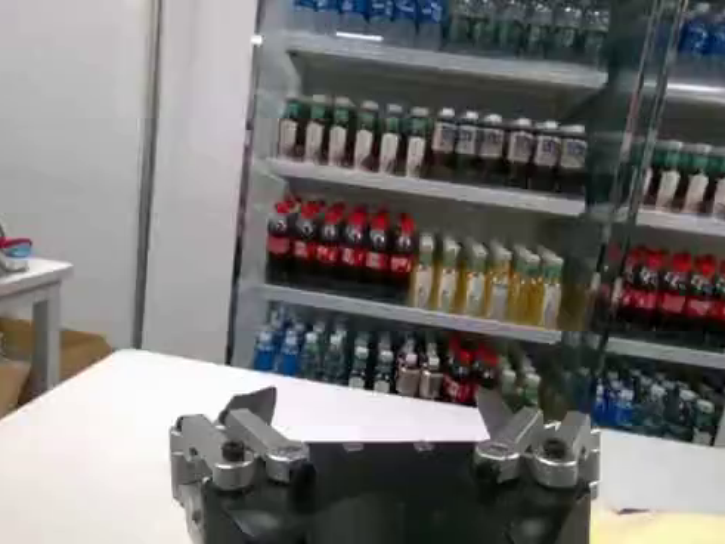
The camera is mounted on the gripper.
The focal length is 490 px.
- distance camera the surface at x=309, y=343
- 1.41 meters
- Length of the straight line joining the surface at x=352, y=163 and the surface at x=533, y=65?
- 0.56 meters
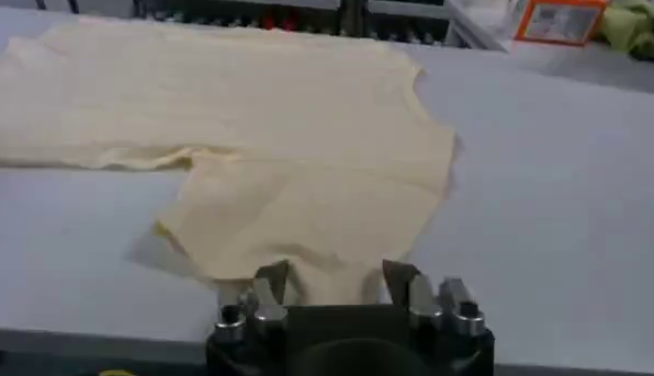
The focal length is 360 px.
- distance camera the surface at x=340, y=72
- 0.43 meters
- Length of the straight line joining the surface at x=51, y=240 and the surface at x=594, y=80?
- 0.59 meters
